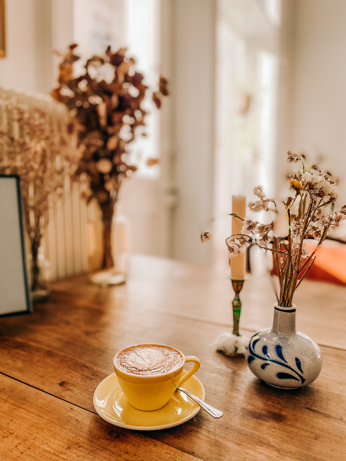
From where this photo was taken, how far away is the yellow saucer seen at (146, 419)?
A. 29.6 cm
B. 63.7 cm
B
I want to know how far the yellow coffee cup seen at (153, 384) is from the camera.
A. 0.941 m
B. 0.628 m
B
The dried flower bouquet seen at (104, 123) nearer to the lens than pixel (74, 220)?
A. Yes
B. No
A
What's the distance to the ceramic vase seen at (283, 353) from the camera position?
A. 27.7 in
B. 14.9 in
A
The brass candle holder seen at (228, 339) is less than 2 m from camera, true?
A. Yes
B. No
A
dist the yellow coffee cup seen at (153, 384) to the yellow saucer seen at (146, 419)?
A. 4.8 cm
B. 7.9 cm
A
